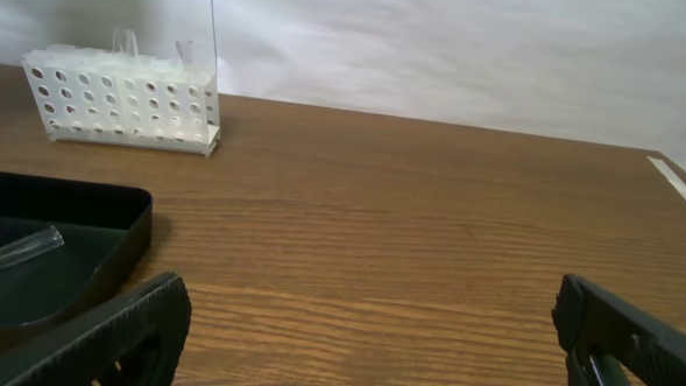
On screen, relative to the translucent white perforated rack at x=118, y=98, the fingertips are lower.
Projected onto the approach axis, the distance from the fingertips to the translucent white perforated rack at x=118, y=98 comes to 30.5 centimetres.
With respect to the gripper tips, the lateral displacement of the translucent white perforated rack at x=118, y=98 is 29.7 centimetres left.
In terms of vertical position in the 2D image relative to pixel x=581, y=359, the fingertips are further up.
